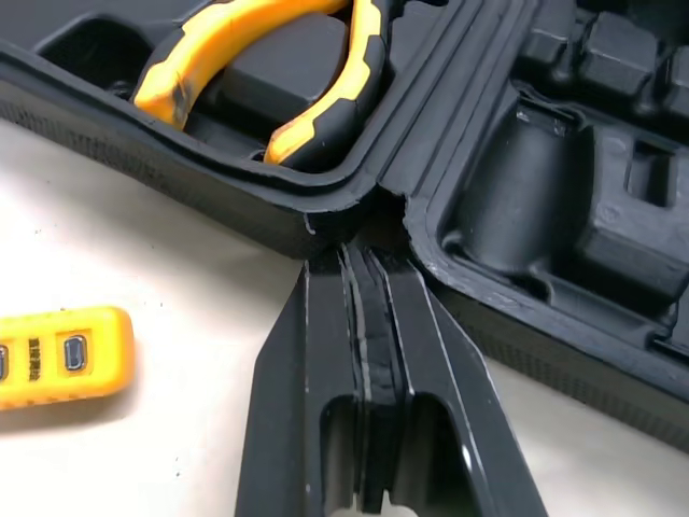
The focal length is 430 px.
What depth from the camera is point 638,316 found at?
9.3cm

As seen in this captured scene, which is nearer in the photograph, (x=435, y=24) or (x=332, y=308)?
(x=332, y=308)

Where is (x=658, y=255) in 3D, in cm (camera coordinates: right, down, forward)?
(6.8, 0.0, 9.1)

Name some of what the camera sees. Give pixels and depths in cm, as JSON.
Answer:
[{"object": "small yellow tester", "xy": [54, 354], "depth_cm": 8.3}]

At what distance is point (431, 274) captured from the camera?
0.255ft

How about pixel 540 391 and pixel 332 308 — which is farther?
pixel 540 391

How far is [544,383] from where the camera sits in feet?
0.32

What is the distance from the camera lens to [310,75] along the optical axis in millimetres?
105

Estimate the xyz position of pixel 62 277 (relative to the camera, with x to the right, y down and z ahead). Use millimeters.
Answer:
(-70, 5, 105)

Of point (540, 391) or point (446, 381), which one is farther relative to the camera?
point (540, 391)

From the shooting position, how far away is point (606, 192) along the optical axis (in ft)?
0.33

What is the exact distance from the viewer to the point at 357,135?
0.331 feet

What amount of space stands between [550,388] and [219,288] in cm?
8.8

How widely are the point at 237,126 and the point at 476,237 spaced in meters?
0.07

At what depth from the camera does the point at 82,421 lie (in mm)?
90

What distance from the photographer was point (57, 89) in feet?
0.28

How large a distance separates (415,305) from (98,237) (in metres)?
0.09

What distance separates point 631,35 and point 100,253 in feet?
0.57
